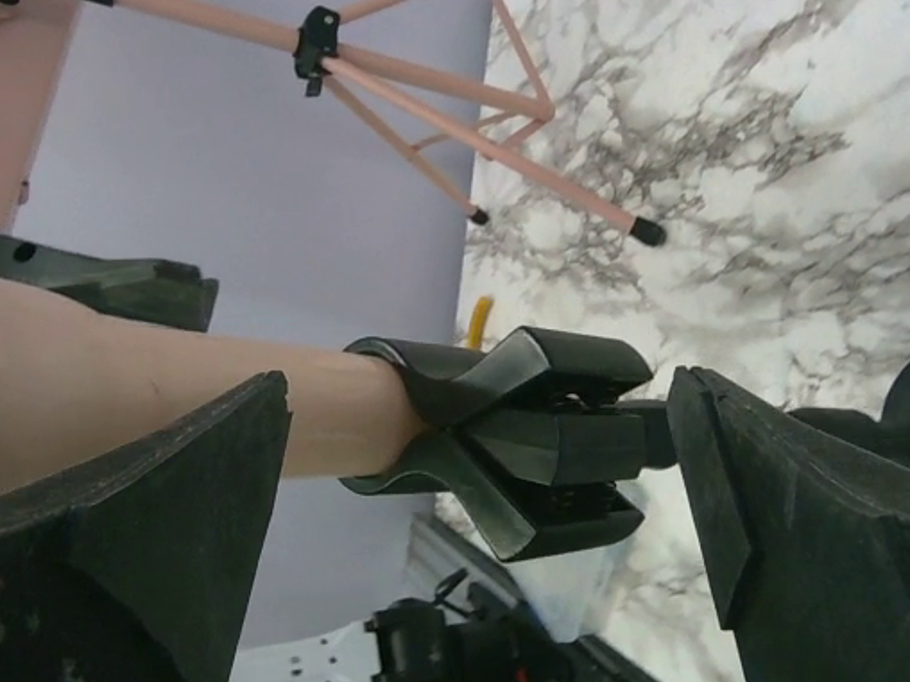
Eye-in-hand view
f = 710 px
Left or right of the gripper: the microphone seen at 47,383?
Compared with the jaws, the microphone seen at 47,383 is off to the left.
